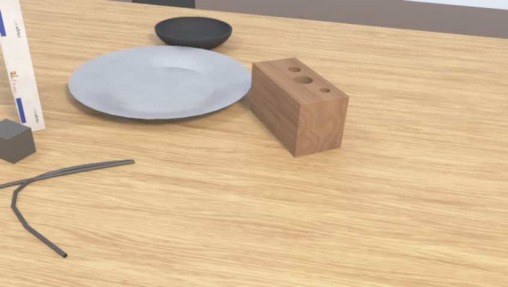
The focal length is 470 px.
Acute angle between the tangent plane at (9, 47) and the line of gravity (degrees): 0
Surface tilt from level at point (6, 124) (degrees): 0
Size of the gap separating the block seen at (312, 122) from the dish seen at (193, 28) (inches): 7.8
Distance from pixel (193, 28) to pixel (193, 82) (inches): 9.0
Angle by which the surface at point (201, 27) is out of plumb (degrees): 45
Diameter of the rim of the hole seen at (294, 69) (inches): 0.6
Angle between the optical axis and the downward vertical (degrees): 59
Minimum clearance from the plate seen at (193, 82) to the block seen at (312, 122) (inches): 0.4
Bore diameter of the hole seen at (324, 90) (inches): 0.5
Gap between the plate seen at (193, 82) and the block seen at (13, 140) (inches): 3.2
